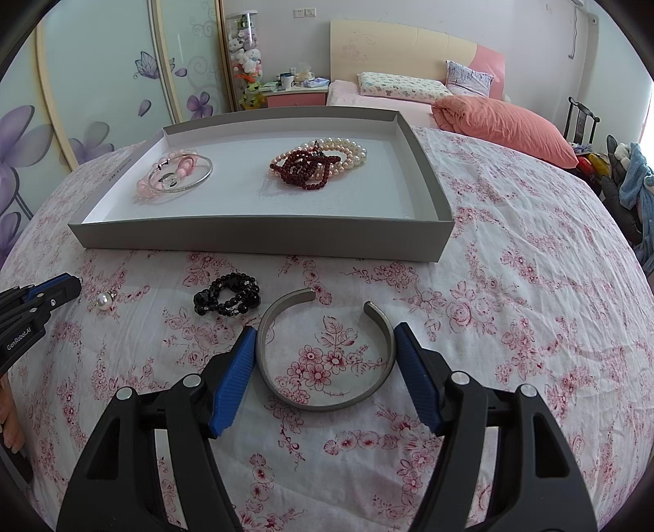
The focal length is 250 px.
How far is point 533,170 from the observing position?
0.258 meters

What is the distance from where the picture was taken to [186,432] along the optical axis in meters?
0.050

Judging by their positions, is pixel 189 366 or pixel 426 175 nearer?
pixel 189 366

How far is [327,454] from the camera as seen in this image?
0.288ft

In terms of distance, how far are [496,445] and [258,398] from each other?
12.3cm

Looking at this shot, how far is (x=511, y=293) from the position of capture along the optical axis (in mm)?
135

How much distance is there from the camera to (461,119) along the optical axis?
80.6cm

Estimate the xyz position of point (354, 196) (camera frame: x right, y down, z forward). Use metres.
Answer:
(0.022, -0.054, 0.192)

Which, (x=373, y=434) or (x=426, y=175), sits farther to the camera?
(x=426, y=175)

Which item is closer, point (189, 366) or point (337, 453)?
point (337, 453)

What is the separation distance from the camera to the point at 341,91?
1.412 m

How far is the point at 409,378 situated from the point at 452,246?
106 mm

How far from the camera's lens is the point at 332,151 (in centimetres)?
24.1

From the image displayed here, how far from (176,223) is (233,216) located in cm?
4.3

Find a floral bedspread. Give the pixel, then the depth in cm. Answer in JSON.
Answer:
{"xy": [511, 311], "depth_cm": 12.6}

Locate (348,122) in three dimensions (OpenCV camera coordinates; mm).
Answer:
(25, -171, 266)

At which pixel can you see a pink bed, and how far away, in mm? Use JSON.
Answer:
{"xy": [381, 102], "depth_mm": 1267}

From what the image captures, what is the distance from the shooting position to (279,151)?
24.5cm

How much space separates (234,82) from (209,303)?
223.4 centimetres
